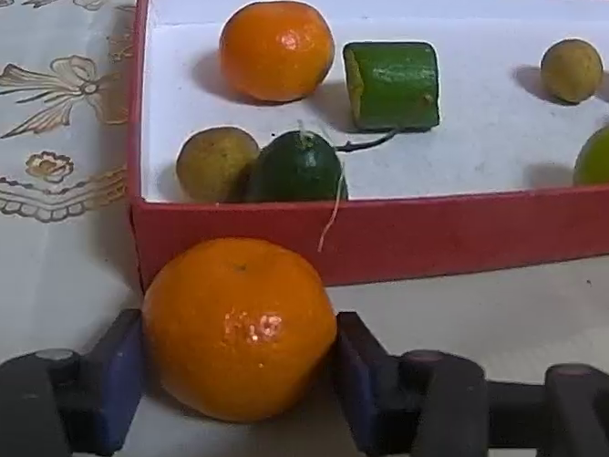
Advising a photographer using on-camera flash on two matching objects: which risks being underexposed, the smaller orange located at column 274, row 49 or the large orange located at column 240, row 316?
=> the smaller orange
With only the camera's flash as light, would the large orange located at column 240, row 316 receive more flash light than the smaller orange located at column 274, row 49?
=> yes
